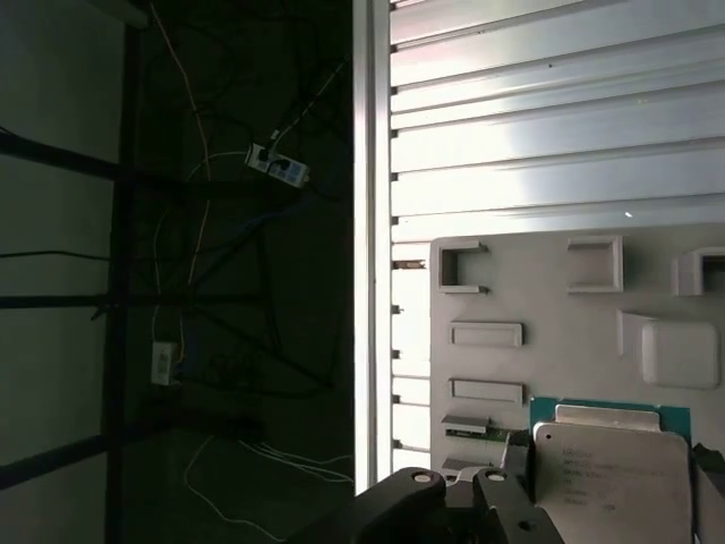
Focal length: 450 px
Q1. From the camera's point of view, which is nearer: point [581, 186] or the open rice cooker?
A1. The camera can't see the open rice cooker from here.

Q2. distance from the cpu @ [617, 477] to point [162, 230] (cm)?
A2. 148 cm

